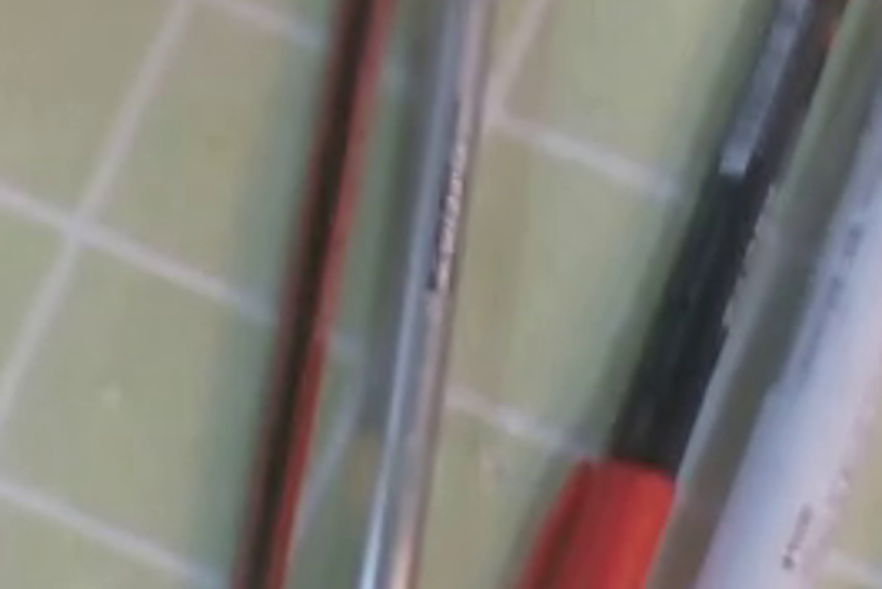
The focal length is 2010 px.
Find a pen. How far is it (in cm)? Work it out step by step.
Location: (777, 517)
Edge pixels: (769, 391), (866, 426)
Size in the image = sqrt((866 - 769)^2 + (426 - 391)^2) = 103 px
Actual size ≈ 1.4 cm
Distance from the camera = focal length * actual size / size in the image = 2010 * 1.4 / 103 = 27.3 cm
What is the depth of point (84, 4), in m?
0.30
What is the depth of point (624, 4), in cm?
29.1
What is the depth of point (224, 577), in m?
0.29
